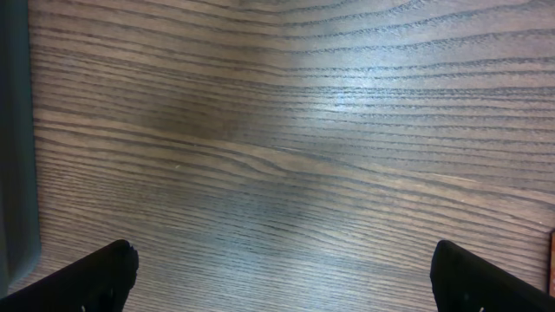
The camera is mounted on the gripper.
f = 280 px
how far away is the spot at pixel 38,17 from the camera in this shot
A. 251 millimeters
B. 173 millimeters
Answer: B
How far apart, point to point, are the spot at pixel 270,55 and the spot at pixel 42,261?
A. 78 millimeters
B. 411 millimeters
C. 135 millimeters
D. 236 millimeters
Answer: D
Does the spot at pixel 192,50 or the spot at pixel 101,201 sit farther from the camera?
A. the spot at pixel 101,201
B. the spot at pixel 192,50
Answer: A
distance the spot at pixel 192,50 and the spot at pixel 101,201
A. 276 millimeters
B. 127 millimeters
Answer: B
Which has more distance from the camera: the spot at pixel 338,16 or the spot at pixel 42,261?
A. the spot at pixel 338,16
B. the spot at pixel 42,261
Answer: B
